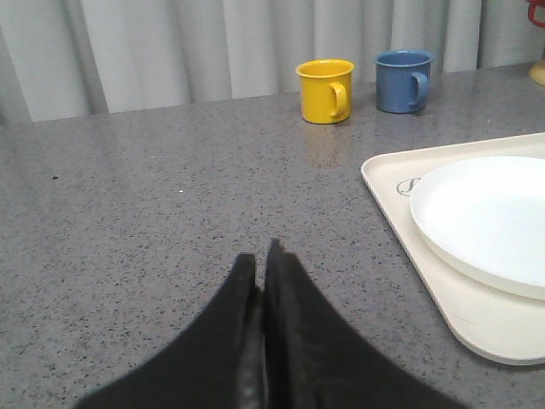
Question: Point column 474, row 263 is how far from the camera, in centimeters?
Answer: It's roughly 32.8 centimeters from the lens.

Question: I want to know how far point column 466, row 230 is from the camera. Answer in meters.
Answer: About 0.392 meters from the camera.

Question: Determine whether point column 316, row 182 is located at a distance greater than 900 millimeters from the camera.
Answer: nope

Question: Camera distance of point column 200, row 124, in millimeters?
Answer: Somewhere near 662 millimeters.

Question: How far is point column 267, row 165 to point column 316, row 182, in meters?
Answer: Looks like 0.071 meters.

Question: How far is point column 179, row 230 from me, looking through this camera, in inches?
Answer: Roughly 17.1 inches from the viewpoint.

